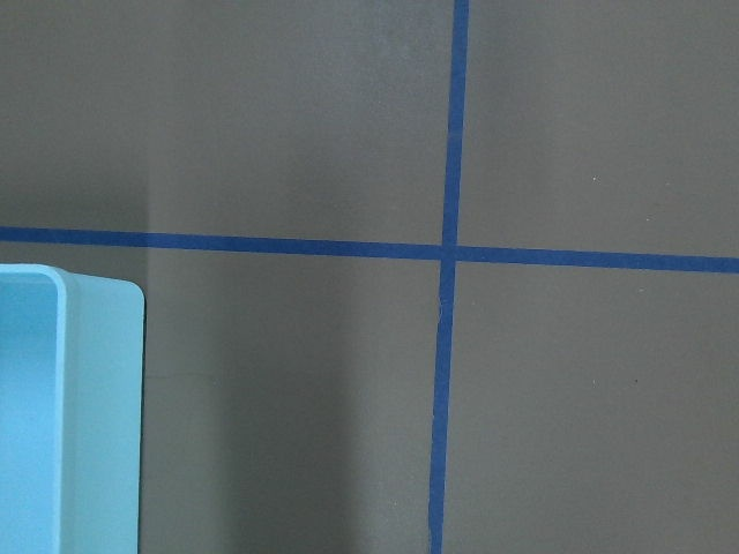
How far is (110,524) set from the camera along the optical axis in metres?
0.326

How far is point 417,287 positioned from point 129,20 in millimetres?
274

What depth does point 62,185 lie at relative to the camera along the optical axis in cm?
37.4

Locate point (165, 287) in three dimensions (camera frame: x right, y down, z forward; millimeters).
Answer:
(-142, 9, 371)

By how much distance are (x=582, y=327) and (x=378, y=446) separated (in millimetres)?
161

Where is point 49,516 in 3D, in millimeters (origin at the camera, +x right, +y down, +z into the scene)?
(-224, 169, 370)

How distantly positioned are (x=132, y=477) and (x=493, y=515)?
246 millimetres

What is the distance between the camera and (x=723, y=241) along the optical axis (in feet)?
1.167

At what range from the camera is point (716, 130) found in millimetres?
355

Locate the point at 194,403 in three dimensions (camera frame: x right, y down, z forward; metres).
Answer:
(-0.122, 0.089, 0.371)

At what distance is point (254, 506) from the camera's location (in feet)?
1.212

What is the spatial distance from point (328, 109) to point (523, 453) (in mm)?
270

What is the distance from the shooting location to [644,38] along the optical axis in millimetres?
357

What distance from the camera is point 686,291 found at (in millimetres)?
357

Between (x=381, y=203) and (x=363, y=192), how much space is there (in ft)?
0.049

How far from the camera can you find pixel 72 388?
0.897ft

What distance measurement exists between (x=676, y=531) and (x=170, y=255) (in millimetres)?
393

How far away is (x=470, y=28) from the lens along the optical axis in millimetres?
362
